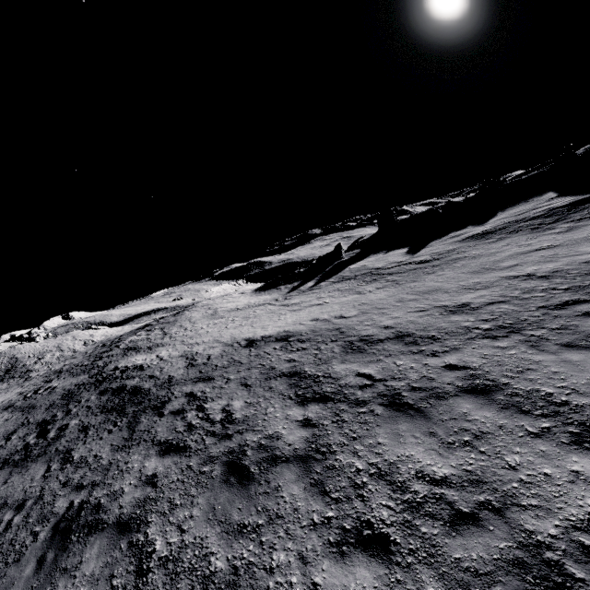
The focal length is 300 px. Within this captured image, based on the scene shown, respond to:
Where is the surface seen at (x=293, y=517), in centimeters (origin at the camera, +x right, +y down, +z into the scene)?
(-2, 396, 524)

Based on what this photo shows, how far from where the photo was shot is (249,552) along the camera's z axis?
4.91 metres

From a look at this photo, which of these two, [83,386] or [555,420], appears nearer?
[555,420]

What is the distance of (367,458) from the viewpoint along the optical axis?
5914 mm

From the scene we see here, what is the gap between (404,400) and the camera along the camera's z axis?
7.19 meters

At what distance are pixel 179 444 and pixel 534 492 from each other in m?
8.08

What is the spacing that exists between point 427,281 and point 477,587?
1536 centimetres

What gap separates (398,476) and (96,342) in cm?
4000

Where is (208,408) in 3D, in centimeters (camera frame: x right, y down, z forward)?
(-289, 382, 990)

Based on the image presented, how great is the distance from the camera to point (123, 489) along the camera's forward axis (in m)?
7.35

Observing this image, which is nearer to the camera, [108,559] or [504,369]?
[108,559]

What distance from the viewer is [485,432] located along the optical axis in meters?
5.55

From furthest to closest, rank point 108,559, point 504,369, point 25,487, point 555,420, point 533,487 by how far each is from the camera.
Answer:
point 25,487, point 504,369, point 108,559, point 555,420, point 533,487

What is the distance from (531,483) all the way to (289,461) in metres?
4.32

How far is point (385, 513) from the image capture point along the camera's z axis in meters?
4.77

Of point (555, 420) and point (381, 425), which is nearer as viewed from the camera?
point (555, 420)

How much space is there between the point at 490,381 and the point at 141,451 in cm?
959

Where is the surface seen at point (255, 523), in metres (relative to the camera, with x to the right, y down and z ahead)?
(-0.72, 4.17, 5.39)

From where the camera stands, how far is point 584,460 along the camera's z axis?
14.6 feet

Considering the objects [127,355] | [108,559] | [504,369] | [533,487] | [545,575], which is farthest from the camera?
[127,355]

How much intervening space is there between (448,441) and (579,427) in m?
2.06

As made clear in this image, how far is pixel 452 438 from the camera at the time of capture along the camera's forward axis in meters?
5.68

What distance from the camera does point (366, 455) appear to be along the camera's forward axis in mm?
5988
